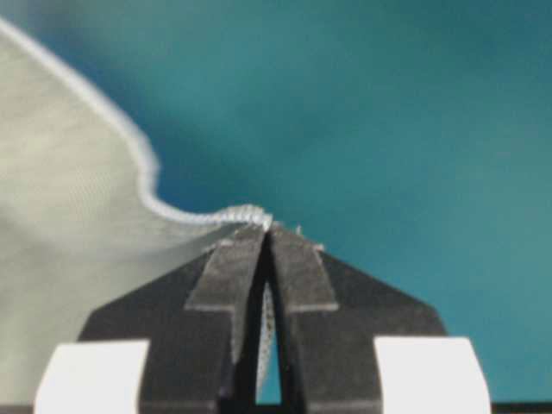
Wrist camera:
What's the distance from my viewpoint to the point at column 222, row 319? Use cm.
The point at column 222, row 319 lies at roughly 8.5 cm from the camera.
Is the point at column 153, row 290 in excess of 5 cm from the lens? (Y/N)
Y
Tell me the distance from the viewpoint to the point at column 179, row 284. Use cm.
The point at column 179, row 284 is at a depth of 10.1 cm.
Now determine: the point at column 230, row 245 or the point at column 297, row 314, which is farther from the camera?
Checking the point at column 230, row 245 against the point at column 297, row 314, the farther from the camera turns out to be the point at column 230, row 245.
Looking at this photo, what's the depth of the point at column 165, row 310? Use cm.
By my estimate, the point at column 165, row 310 is 8.7 cm from the camera.
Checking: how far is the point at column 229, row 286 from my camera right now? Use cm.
The point at column 229, row 286 appears at a camera distance of 10.1 cm.
